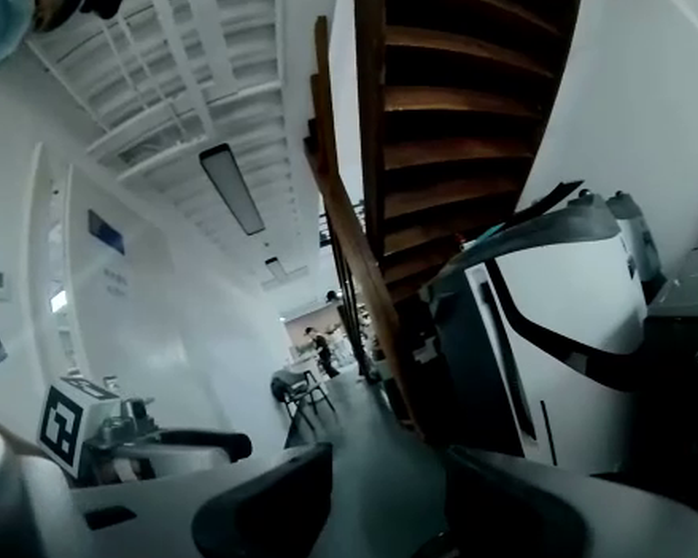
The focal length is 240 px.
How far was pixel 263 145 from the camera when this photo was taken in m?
1.862

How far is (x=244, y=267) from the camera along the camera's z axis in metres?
3.625

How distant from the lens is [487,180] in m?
1.481

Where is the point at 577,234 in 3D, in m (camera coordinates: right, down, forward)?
(0.519, -0.132, 0.420)

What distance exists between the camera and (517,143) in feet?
4.376

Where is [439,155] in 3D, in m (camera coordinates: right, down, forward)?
(0.464, -0.686, 1.210)

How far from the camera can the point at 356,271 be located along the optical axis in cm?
150.2

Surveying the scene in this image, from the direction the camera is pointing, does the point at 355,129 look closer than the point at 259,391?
Yes

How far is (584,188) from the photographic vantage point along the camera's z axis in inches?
19.85

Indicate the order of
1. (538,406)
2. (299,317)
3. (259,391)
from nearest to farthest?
(538,406)
(259,391)
(299,317)

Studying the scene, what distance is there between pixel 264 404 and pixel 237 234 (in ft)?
6.435

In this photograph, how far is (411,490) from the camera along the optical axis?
99.8 centimetres

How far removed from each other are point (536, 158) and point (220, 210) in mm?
2748

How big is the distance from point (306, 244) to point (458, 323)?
122.06 inches

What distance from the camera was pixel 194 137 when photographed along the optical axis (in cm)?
137.0

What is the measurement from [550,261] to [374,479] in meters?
1.584

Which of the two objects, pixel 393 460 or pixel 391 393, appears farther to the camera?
pixel 391 393

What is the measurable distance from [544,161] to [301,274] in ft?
12.162

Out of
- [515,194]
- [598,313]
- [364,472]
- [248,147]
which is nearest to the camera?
[598,313]

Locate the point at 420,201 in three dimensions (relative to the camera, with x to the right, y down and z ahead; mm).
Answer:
(408, -468, 1376)

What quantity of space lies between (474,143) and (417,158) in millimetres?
429

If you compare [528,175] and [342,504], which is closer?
[342,504]

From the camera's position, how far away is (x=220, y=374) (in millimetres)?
1628
